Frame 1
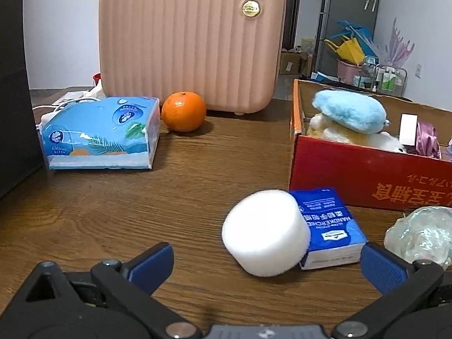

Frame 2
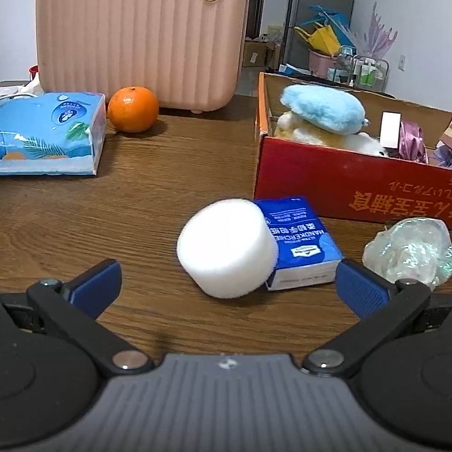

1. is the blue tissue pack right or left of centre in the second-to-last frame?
right
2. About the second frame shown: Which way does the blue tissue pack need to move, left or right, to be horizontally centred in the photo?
left
